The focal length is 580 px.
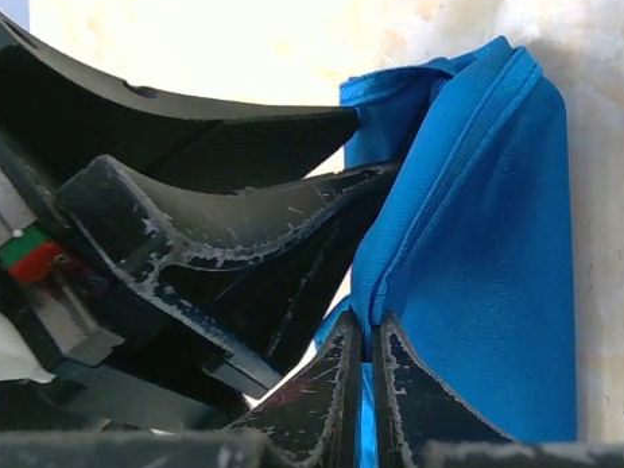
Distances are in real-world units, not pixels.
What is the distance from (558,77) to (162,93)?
4.26 inches

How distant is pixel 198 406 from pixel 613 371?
0.366ft

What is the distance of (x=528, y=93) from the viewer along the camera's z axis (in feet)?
0.49

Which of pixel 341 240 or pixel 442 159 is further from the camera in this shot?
pixel 341 240

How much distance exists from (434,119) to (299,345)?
0.246 feet

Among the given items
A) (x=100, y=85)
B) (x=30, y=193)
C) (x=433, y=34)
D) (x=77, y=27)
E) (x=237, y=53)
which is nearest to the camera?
(x=30, y=193)

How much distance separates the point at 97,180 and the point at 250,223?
1.48 inches

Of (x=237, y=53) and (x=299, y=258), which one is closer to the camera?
(x=299, y=258)

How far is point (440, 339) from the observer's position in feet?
0.53

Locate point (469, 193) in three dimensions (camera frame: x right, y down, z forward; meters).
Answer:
(0.042, -0.011, 0.153)

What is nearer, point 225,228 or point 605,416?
point 225,228

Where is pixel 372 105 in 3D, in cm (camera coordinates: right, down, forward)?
(2.1, -4.3, 19.5)

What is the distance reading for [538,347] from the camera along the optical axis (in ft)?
0.51

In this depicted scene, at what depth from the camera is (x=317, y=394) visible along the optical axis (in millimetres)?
91

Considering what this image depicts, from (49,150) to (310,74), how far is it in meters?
0.14

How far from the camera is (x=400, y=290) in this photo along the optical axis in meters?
0.14

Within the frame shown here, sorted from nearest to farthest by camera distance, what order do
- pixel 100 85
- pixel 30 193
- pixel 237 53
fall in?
pixel 30 193 → pixel 100 85 → pixel 237 53

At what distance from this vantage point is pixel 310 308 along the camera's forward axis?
0.558 feet

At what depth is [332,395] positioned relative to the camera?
0.294 feet

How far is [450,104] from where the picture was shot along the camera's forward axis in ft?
0.48

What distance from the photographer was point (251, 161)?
0.572 ft

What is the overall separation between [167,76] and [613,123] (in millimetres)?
288

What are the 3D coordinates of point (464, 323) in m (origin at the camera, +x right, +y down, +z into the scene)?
(0.043, 0.025, 0.160)
